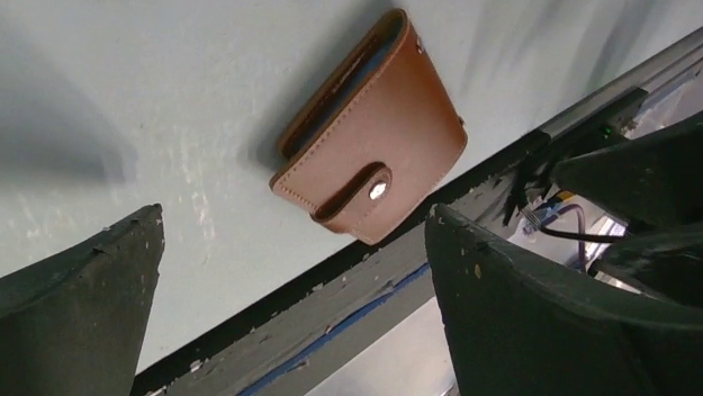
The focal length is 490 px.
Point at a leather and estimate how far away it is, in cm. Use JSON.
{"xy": [375, 133], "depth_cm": 19.7}
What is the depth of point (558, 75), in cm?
32.6
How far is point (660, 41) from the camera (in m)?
0.437
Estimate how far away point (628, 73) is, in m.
0.432
